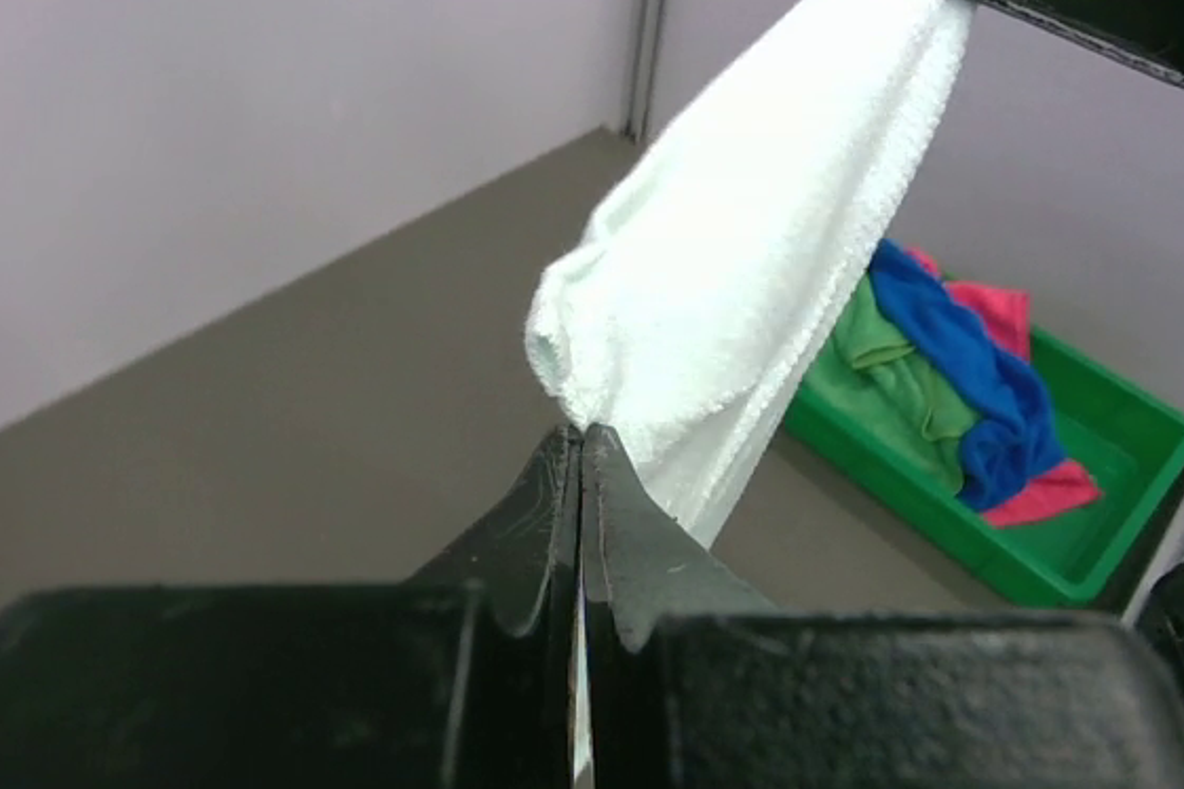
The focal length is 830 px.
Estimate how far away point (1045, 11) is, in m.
0.257
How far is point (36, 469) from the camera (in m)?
0.654
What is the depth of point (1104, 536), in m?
0.657
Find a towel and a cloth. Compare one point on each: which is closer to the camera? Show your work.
Towel: at (680, 328), depth ≈ 17.9 cm
Cloth: at (1014, 446), depth ≈ 67.7 cm
Comparison: 17.9 < 67.7
Closer: towel
